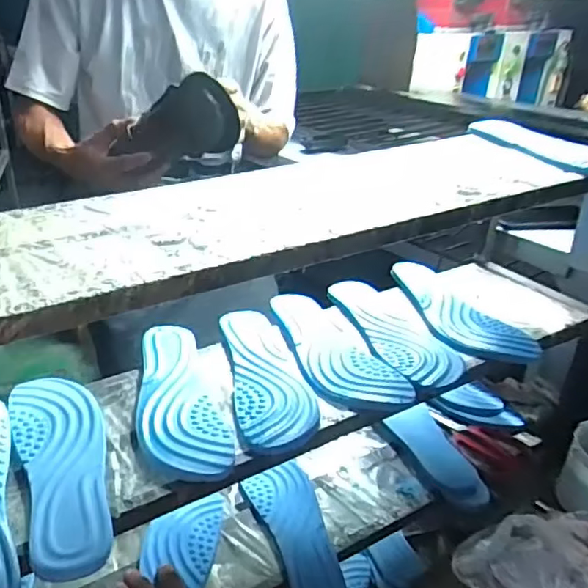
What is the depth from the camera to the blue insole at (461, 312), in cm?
77.4
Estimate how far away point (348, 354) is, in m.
0.692
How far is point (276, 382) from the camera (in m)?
0.640
